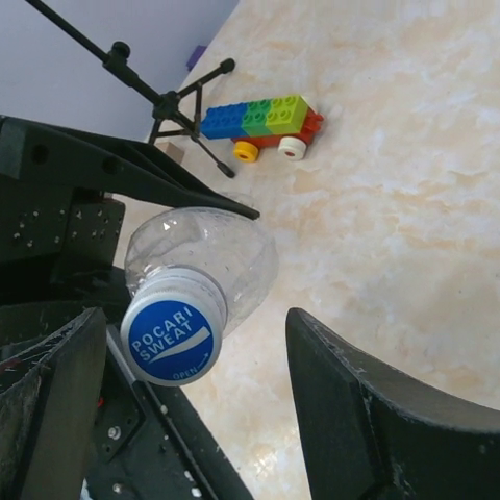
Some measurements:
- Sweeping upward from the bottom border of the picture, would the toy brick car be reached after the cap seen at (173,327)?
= yes
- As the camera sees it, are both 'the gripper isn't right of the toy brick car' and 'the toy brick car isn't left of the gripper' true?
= yes
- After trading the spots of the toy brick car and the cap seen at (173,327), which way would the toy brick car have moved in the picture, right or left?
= left
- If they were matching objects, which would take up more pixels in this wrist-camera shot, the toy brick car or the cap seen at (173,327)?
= the cap
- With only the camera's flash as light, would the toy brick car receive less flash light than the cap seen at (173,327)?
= yes
